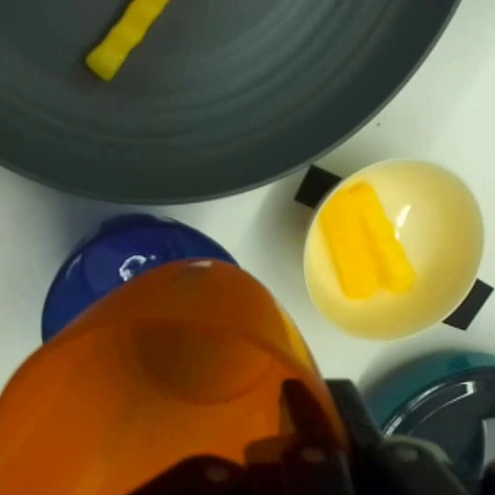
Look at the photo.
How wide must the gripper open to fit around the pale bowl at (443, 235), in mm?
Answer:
about 79 millimeters
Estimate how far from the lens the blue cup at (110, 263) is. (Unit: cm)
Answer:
about 24.0 centimeters
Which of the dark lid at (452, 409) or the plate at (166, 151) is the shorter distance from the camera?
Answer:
the plate
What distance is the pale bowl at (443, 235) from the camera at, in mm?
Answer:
about 318 millimeters
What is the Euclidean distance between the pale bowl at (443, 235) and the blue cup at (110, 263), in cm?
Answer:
about 16.5 centimeters
